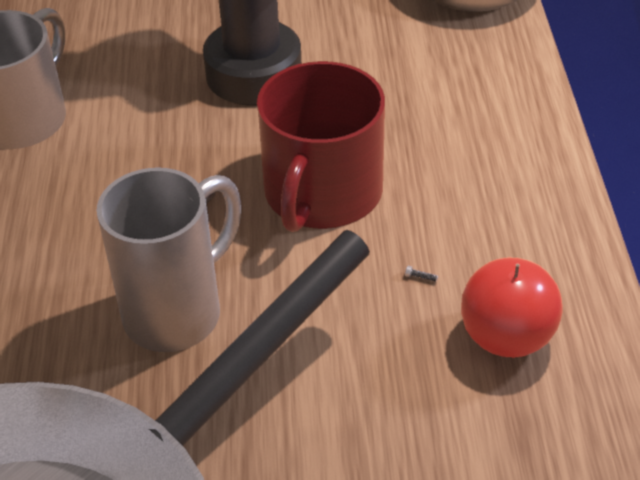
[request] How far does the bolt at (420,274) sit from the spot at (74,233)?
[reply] Approximately 9.8 in.
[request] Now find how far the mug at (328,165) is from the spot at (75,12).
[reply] Approximately 14.0 in.
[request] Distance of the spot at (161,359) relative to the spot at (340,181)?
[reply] Approximately 6.7 in.
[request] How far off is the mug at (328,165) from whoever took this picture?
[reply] Approximately 29.9 in.
